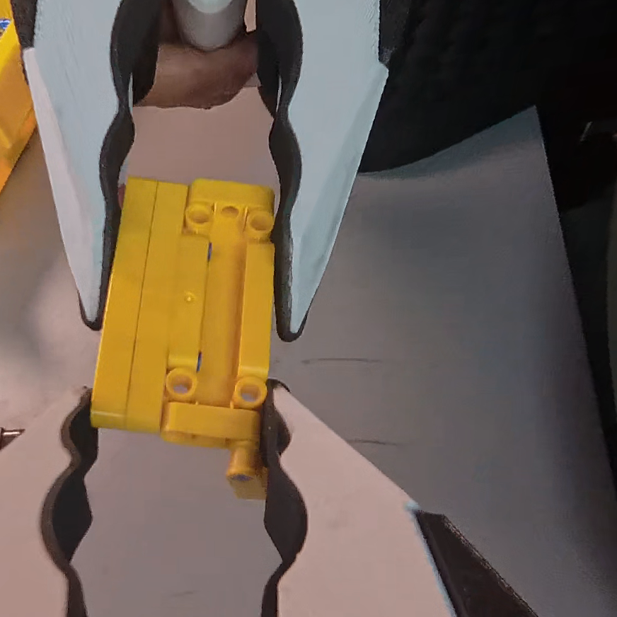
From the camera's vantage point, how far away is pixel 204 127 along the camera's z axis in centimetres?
34.2

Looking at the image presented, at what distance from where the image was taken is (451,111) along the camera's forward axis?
30.5cm

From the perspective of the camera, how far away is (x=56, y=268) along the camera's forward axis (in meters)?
0.296

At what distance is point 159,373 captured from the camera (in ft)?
0.422

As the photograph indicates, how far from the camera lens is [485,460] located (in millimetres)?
223

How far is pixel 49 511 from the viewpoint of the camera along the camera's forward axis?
0.269 ft

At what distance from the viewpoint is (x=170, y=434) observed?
0.122 metres

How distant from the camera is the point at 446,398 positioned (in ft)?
0.785

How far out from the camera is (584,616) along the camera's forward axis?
190 mm
